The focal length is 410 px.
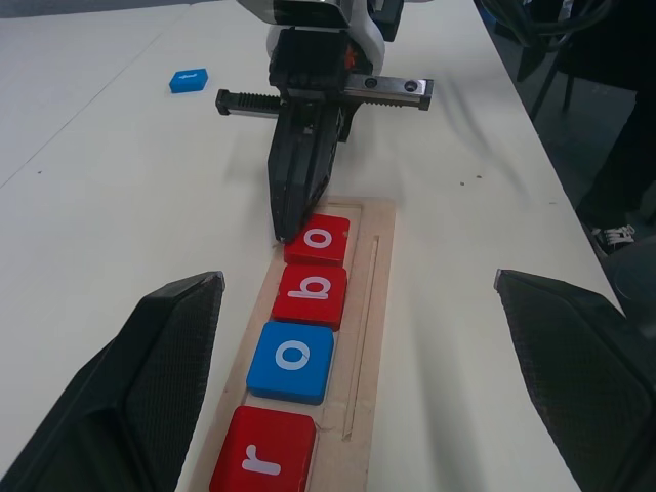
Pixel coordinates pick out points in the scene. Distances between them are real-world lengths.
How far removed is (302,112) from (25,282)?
0.183 metres

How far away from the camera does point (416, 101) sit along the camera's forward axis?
0.638ft

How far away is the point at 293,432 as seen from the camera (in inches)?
5.48

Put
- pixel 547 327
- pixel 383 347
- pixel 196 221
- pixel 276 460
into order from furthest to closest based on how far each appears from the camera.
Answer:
pixel 196 221, pixel 383 347, pixel 276 460, pixel 547 327

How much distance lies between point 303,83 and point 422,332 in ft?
0.425

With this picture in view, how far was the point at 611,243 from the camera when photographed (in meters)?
0.951

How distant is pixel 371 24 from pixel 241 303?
0.156 meters

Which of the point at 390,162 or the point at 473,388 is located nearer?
the point at 473,388

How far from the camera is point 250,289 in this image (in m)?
0.200

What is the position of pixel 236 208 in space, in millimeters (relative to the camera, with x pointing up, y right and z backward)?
(28, -59, -249)

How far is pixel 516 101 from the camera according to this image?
0.314 m

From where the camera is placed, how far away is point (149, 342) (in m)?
0.065

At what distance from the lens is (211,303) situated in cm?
9.5

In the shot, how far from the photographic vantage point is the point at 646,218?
38.62 inches

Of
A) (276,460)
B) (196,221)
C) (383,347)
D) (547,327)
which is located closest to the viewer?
(547,327)

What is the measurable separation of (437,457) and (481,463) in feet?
0.053

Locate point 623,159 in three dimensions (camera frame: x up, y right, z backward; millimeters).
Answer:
(218, 677, -912)

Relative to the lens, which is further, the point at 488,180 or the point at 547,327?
the point at 488,180

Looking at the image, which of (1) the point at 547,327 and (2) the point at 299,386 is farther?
(2) the point at 299,386

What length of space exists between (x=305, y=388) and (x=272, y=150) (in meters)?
0.119

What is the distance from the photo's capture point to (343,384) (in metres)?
0.157

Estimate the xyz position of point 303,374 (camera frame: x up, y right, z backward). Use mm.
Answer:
(-47, -10, -153)

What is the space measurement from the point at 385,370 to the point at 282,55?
15.6cm
